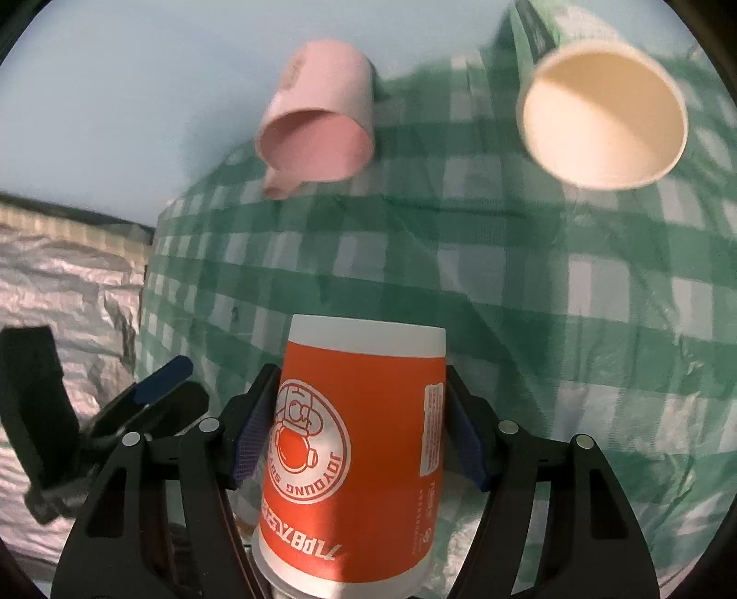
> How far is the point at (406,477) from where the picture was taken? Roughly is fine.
About 76 millimetres
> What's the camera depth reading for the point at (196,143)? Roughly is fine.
About 272 millimetres
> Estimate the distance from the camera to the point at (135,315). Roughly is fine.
About 505 millimetres
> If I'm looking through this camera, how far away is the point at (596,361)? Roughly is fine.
About 93 millimetres
